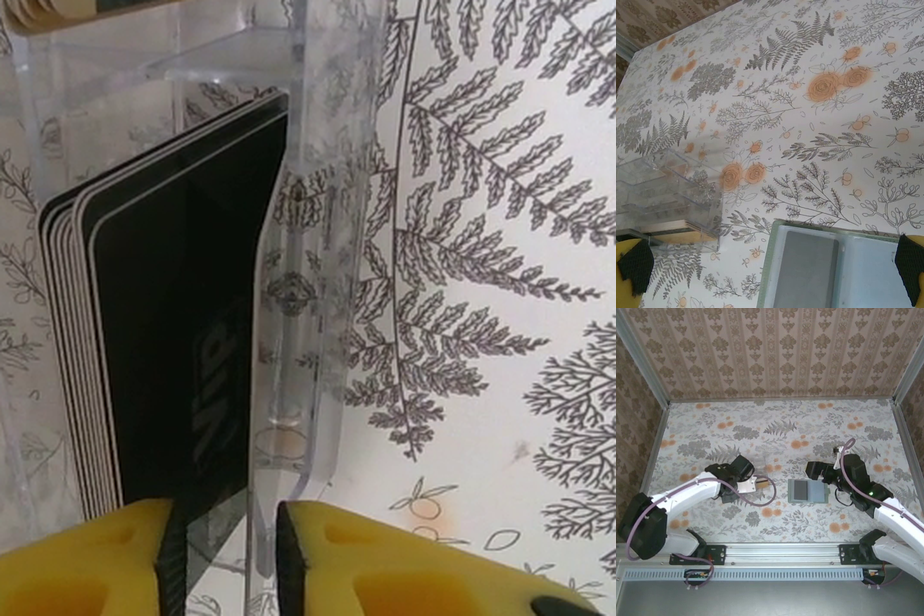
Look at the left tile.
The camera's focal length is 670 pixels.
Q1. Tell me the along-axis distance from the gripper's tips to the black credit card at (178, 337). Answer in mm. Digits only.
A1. 16

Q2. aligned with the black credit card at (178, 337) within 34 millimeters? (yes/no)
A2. yes

